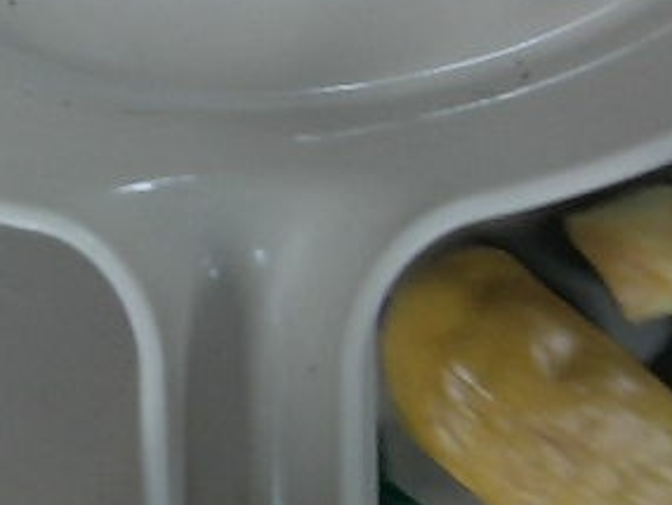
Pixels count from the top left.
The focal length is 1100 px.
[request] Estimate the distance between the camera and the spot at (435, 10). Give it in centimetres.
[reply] 19.7 centimeters
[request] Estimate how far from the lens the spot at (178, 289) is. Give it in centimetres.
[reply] 15.0 centimeters
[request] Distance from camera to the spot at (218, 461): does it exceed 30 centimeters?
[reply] No
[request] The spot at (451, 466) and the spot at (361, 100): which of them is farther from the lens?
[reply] The spot at (451, 466)
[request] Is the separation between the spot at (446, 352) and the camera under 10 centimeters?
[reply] No
